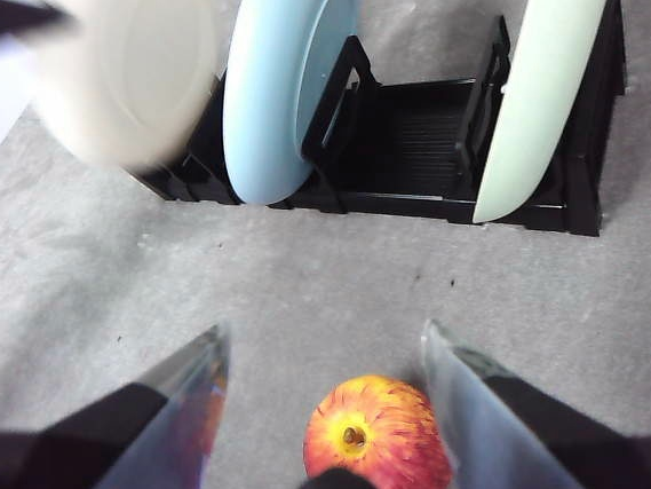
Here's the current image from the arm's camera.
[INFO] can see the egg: False
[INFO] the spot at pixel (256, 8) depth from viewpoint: 10.1 inches
